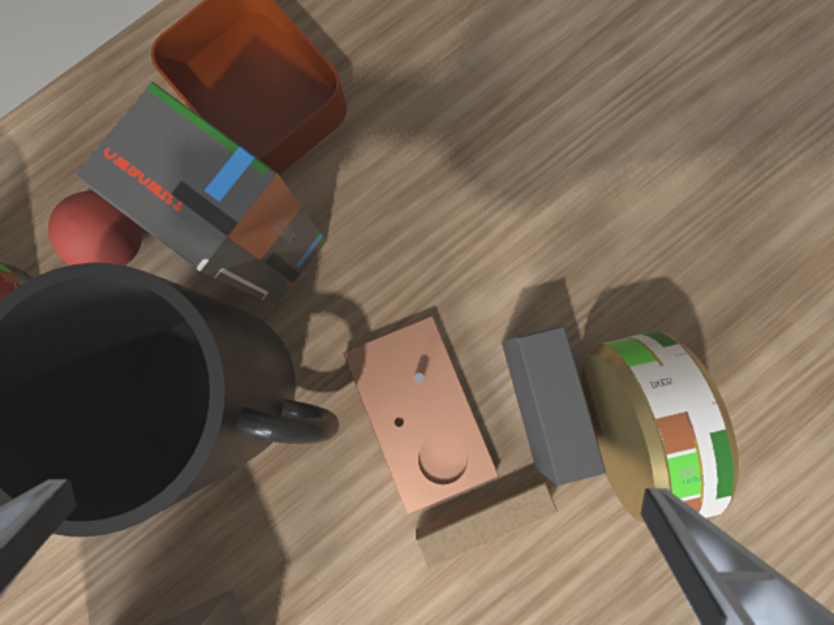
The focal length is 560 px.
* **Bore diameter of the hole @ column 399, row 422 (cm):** 0.5
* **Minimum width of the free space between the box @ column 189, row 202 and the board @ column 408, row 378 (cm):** 4.6
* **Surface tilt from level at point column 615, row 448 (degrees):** 90
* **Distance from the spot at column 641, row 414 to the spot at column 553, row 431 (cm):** 4.2
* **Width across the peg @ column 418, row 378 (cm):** 0.5
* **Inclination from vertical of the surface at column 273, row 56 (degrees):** 90
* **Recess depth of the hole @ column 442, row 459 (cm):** 0.5
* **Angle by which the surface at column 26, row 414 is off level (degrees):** 90
